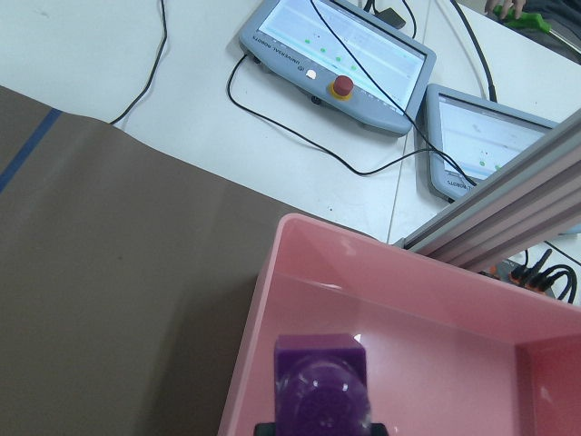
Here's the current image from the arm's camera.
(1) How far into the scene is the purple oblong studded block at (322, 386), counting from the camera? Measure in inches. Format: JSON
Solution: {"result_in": 6.1}
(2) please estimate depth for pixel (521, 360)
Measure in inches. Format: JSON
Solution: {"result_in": 17.3}
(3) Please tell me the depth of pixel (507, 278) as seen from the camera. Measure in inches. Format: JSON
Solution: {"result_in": 22.9}
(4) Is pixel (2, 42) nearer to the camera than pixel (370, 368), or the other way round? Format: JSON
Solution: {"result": "pixel (370, 368)"}
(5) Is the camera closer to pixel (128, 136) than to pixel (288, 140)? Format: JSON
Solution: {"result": true}
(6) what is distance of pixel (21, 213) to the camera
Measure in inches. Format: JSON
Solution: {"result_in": 14.2}
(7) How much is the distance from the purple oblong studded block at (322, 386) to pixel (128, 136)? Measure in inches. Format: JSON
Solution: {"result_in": 13.5}
